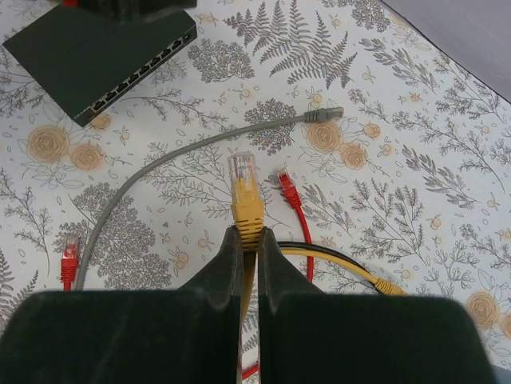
Q1. Is a gripper opening of 2.8 centimeters wide enough to fit around the yellow plug at pixel x=247, y=203?
1) No 2) Yes
A1. 2)

Q2. To end up at the red plug at pixel x=69, y=258, should the yellow plug at pixel x=247, y=203 be nudged left or right?
1) left 2) right
A2. 1)

Q3. Does the red plug at pixel x=69, y=258 have to move farther from or closer to the camera to get to the yellow plug at pixel x=247, y=203?
1) farther 2) closer
A3. 2)

